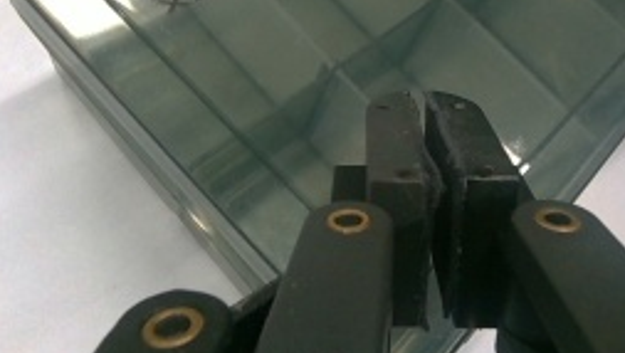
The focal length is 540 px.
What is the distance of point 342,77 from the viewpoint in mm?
140

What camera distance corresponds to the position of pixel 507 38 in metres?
0.21

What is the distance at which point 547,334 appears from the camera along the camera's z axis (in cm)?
6.4

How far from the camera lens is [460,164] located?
0.262 ft

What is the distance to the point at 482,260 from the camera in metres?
0.08

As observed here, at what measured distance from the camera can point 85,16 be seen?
0.14 metres

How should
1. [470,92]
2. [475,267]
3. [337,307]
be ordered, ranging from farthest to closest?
[470,92] > [475,267] > [337,307]

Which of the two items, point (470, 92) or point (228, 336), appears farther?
point (470, 92)

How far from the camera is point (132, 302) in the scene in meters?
0.15

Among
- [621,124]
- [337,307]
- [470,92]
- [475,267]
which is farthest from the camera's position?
[470,92]

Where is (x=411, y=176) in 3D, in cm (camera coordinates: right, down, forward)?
(1.5, 0.0, 7.8)

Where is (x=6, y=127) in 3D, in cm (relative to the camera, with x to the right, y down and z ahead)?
(-8.6, -1.4, 16.0)

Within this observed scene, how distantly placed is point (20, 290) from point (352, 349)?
0.397 feet

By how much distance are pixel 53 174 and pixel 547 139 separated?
0.14 metres

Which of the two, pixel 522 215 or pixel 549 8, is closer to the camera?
pixel 522 215

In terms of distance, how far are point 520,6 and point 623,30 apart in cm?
3.9

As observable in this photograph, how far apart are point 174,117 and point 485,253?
0.08 m

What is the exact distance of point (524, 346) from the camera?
0.07 m

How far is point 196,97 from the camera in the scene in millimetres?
134

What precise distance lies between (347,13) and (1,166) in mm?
122

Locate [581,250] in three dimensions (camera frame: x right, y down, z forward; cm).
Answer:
(3.3, 0.9, 6.5)

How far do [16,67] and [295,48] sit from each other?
0.09m

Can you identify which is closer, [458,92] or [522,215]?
[522,215]
